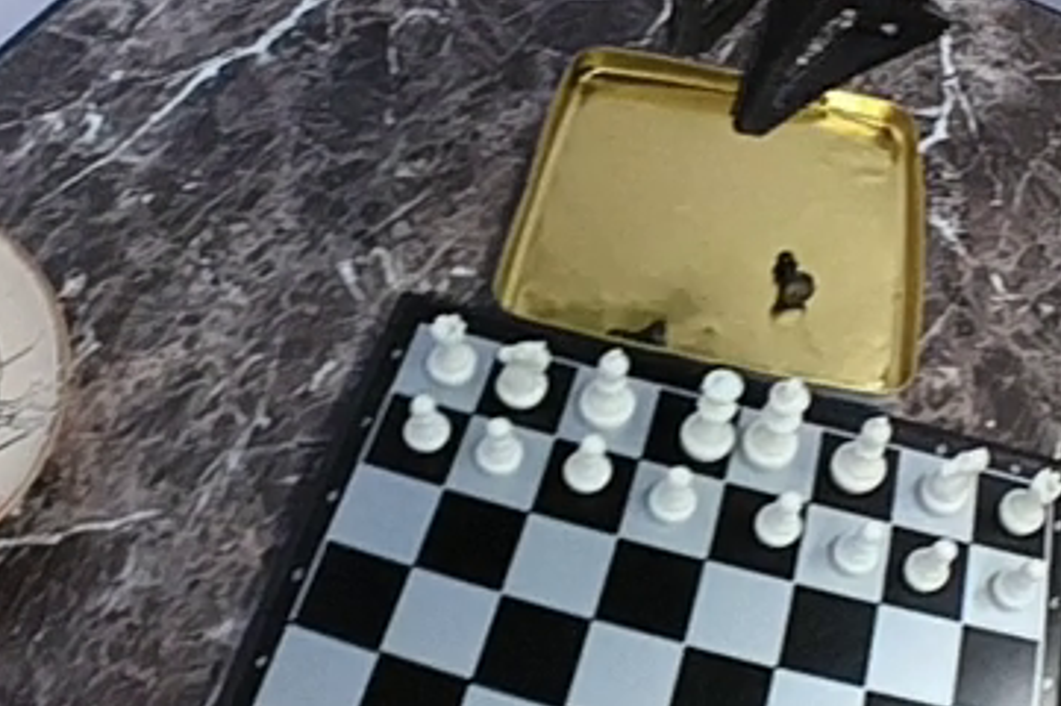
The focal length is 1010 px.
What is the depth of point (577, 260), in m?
0.429
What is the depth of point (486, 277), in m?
0.425
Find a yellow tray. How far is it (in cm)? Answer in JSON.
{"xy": [656, 219], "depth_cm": 44.3}
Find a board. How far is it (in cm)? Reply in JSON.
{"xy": [533, 678], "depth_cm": 31.1}
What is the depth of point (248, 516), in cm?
36.0
